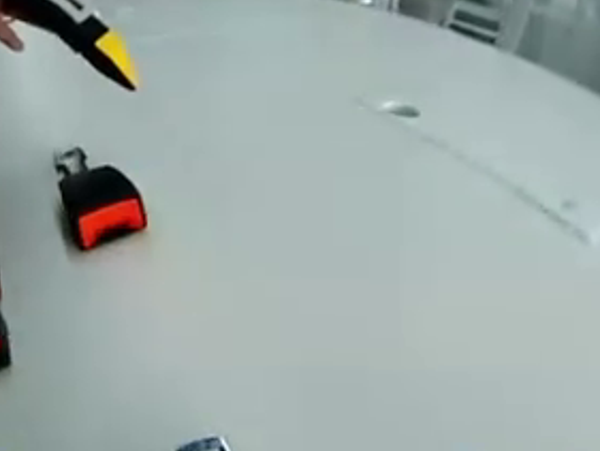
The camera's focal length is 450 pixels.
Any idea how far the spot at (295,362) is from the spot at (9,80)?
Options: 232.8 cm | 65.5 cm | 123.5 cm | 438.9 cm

65.5 cm

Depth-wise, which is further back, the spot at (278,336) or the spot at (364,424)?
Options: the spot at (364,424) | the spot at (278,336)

the spot at (278,336)

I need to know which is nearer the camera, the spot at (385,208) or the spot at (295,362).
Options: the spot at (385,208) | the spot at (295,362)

the spot at (295,362)

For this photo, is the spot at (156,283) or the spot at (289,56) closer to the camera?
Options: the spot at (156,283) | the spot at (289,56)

the spot at (156,283)

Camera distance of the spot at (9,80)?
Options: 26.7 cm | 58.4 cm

58.4 cm

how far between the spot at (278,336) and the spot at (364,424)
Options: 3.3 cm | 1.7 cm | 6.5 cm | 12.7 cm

6.5 cm

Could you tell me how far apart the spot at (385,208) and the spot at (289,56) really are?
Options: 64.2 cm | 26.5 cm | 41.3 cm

41.3 cm

